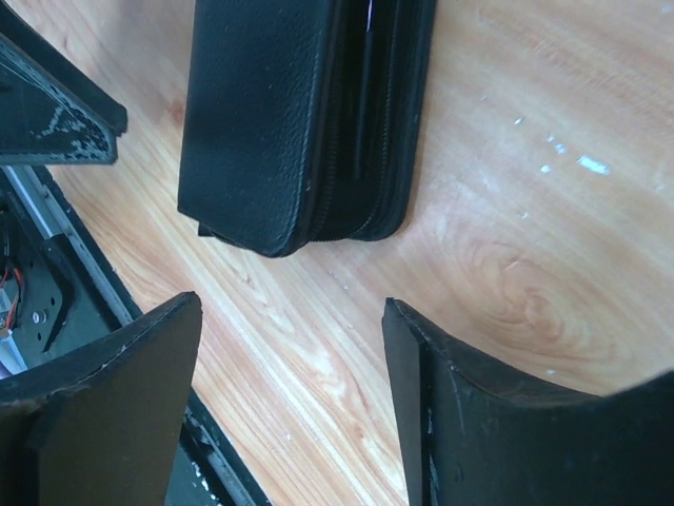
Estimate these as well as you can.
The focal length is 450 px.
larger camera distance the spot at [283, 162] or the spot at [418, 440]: the spot at [283, 162]
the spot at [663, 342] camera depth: 14 centimeters
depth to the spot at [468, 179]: 16 centimeters
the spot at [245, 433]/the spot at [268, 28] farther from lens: the spot at [245, 433]
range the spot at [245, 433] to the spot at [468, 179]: 17 centimeters
